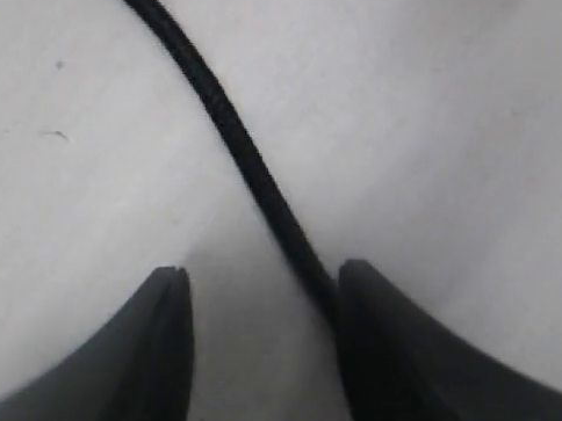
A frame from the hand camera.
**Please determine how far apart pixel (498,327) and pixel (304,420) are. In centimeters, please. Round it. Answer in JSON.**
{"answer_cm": 5}

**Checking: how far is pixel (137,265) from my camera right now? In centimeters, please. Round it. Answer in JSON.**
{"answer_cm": 14}

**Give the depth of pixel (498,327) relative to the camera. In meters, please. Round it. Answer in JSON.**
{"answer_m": 0.13}

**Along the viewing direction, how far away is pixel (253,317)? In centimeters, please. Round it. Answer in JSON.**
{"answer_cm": 13}

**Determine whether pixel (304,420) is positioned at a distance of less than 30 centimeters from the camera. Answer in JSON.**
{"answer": true}

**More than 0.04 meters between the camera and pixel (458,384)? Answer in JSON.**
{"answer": true}

